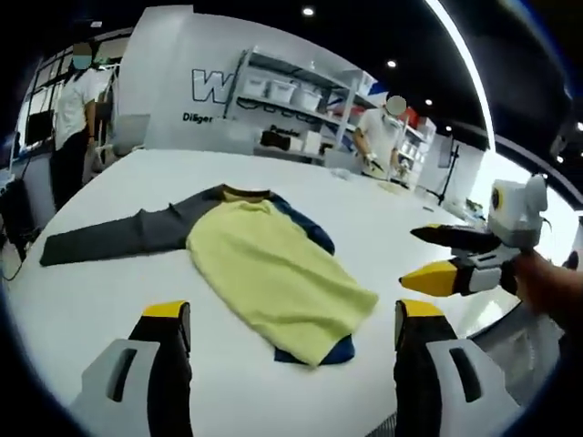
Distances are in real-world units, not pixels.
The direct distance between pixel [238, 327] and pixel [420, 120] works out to 561.7cm.
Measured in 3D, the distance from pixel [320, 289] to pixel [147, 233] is 29.2cm.
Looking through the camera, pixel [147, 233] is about 25.5cm away.
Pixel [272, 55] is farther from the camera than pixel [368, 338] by 139.1cm.
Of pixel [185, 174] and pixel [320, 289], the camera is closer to pixel [320, 289].
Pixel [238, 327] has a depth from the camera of 18.0cm.
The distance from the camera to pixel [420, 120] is 381.9cm.
